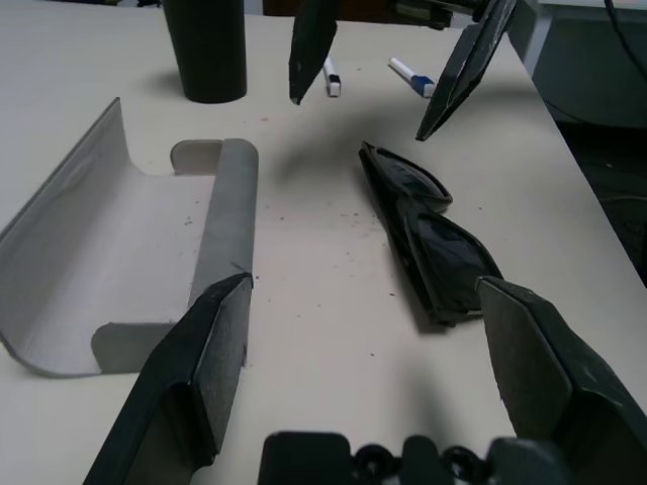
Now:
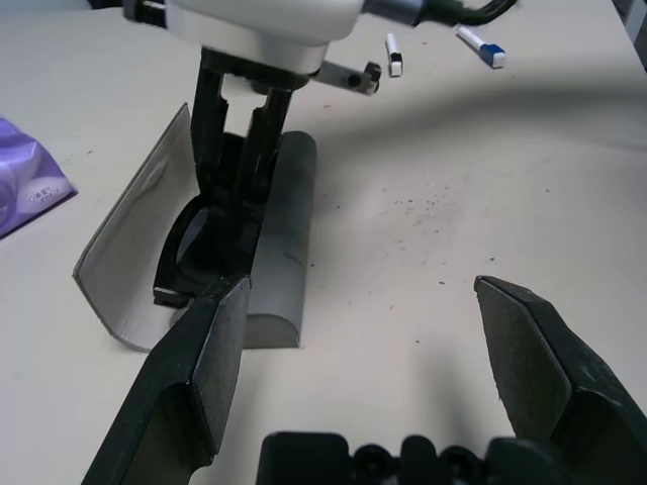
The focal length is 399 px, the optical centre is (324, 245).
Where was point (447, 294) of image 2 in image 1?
[398, 306]
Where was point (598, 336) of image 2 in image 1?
hidden
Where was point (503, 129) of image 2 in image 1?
[437, 152]
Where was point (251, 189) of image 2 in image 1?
moved
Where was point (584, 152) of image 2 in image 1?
[509, 177]
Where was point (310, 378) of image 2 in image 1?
[261, 398]
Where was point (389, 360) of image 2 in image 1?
[345, 375]
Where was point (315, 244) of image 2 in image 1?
[260, 255]
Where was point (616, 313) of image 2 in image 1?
hidden
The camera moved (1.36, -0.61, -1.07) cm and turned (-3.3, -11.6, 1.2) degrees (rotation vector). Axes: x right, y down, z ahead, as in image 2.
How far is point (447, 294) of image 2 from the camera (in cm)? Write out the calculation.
Same point in image 1: (398, 306)
Lens distortion: small
With the camera's turn undone = (398, 306) rotated by (3.3, 11.6, -1.2) degrees = (486, 283)
Parallax in x = 486 − 447 = 39 px
Pixels from centre = 486 − 324 = 162 px
Depth = (focal length × move right − pixels from centre × move ahead) ÷ parallax = (399 × 1.36 − 162 × (-1.07)) ÷ 39 = (542.64 − (-173.34)) ÷ 39 = 715.98 ÷ 39 = 18.4 cm
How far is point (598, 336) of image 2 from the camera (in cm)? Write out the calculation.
Same point in image 1: hidden, so can't triangulate
Depth by eye ≈ 15.9 cm
